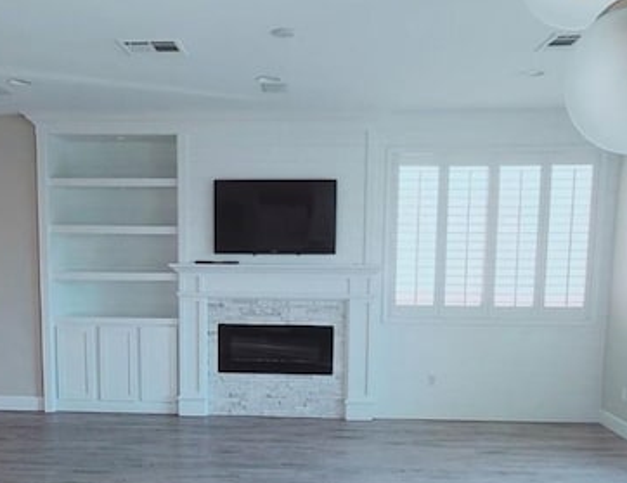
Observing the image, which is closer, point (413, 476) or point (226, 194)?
point (413, 476)

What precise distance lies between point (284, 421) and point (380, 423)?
87 centimetres

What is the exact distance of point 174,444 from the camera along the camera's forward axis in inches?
161

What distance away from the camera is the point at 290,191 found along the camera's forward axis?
4.72 meters

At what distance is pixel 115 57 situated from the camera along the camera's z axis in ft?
10.1

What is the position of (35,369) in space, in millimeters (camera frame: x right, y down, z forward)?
(-2740, 1260, 4678)

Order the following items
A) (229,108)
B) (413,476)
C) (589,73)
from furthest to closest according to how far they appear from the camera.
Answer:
(229,108), (413,476), (589,73)

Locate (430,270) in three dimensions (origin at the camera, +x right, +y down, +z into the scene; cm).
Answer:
(106, 28, 490)

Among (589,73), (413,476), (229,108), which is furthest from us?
(229,108)

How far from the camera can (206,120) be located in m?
4.64

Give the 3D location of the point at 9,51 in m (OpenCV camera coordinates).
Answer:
(-1.86, -1.17, 2.90)

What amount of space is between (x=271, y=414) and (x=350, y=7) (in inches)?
145

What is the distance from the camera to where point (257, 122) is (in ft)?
15.4

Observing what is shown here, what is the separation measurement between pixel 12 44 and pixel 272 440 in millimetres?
3507

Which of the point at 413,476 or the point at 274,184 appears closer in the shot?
the point at 413,476

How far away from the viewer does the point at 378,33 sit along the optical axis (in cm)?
285

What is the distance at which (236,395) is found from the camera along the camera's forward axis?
481 cm

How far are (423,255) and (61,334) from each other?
11.7 ft

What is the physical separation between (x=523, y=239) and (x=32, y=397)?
4.91 m

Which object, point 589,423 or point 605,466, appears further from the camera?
point 589,423

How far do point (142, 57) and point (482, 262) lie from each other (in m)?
3.44

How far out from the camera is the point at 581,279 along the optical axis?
194 inches

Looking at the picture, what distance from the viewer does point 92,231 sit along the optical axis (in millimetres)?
4688
